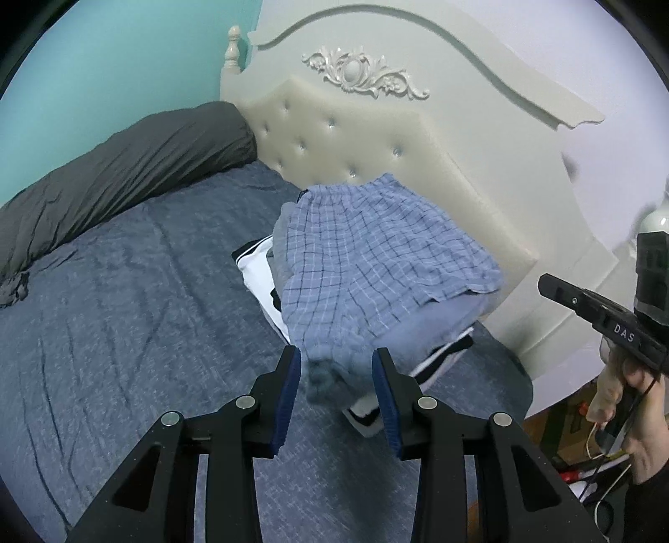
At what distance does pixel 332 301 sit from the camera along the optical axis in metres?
0.193

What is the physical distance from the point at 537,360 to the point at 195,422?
599mm

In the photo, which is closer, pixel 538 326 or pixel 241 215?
pixel 538 326

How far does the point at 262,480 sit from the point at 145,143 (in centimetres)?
88.8

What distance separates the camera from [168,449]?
0.049 m

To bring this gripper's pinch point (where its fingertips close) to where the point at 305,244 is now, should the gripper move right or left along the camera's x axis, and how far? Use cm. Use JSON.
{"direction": "left", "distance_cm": 2.9}

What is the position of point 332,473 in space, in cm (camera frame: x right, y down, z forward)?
(-0.2, 27.0, 29.7)

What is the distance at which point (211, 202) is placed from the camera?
0.651m

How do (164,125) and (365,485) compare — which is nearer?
(365,485)

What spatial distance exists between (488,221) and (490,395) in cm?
32.1

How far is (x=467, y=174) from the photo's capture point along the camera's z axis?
0.383 meters

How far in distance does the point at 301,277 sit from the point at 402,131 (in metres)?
0.385

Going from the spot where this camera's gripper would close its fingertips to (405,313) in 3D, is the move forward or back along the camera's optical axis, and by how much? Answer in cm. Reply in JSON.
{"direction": "forward", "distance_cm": 5.3}

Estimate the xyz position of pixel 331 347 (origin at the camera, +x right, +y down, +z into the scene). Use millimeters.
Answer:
(-2, 40, 161)

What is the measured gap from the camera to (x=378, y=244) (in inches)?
9.52

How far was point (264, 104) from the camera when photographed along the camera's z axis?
64.3 centimetres

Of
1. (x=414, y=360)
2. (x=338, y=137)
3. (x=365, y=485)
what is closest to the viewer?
(x=414, y=360)

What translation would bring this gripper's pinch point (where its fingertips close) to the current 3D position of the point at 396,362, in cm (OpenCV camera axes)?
(4.3, 1.9, 3.6)

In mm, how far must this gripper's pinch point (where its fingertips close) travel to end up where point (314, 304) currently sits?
67

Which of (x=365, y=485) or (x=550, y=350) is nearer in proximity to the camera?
(x=365, y=485)

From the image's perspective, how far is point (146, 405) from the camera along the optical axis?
0.306m

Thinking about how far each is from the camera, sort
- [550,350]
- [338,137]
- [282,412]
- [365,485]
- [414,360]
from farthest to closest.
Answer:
[338,137] > [550,350] > [365,485] > [414,360] > [282,412]

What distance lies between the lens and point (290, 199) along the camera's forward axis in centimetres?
68.5

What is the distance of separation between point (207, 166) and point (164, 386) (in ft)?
2.137

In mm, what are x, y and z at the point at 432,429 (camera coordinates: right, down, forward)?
(28, 41, 62)

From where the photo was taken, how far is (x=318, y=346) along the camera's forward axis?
0.531 feet

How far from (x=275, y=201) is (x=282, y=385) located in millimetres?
665
